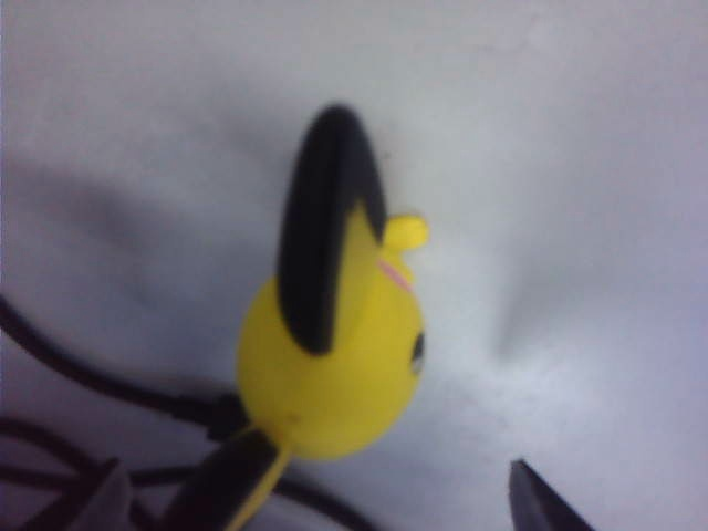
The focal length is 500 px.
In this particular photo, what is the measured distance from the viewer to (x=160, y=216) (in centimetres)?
11.5

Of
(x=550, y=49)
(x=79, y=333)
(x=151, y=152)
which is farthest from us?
(x=79, y=333)

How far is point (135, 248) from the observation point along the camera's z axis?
0.119m

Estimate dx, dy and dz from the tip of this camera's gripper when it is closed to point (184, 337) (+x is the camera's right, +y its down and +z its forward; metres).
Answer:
(-0.036, -0.020, 0.033)

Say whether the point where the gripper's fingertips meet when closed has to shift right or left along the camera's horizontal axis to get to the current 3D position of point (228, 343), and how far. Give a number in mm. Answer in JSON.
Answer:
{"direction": "left", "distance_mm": 25}

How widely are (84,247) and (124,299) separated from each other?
0.61 inches

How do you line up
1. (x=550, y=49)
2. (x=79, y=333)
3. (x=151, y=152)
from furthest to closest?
(x=79, y=333), (x=151, y=152), (x=550, y=49)

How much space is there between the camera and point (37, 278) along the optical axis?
5.04 inches

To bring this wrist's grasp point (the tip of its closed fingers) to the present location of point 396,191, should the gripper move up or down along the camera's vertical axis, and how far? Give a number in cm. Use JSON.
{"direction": "up", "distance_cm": 5.3}

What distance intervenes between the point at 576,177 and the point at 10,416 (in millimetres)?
168

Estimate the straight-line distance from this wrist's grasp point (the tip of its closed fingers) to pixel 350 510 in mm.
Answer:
58

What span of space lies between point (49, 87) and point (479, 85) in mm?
89

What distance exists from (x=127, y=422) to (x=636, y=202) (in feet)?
0.458

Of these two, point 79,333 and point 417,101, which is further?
point 79,333

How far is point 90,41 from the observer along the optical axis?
0.101 meters

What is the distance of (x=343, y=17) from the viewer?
3.60 inches

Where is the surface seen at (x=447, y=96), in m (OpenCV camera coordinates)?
(0.016, -0.032, 0.094)

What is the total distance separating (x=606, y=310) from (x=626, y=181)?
28 mm

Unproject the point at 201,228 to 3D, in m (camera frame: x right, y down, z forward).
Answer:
(-0.037, -0.009, 0.114)

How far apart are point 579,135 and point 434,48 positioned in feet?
0.102

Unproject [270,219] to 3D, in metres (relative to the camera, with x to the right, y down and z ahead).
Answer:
(-0.020, -0.010, 0.111)

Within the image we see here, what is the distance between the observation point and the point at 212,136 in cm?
10.5

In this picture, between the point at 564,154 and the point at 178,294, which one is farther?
the point at 178,294

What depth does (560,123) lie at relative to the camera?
0.093 metres

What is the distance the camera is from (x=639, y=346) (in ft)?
0.357

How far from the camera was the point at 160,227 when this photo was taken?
0.380ft
